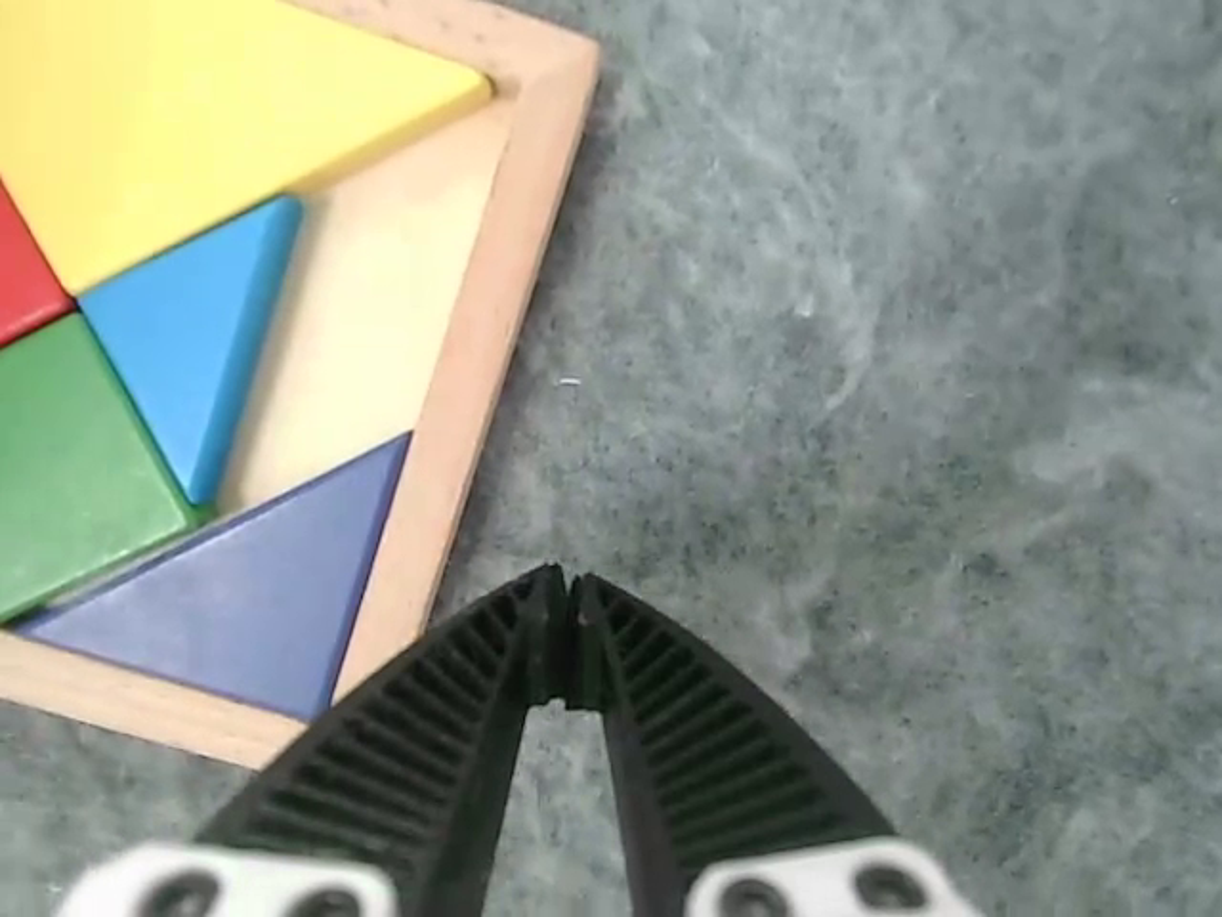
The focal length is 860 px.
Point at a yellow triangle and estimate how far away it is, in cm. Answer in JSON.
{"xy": [155, 115], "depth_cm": 12.7}
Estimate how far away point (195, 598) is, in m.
0.134
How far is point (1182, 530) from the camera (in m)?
0.150
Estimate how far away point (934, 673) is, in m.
0.150
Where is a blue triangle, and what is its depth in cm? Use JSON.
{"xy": [243, 612], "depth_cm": 13.5}
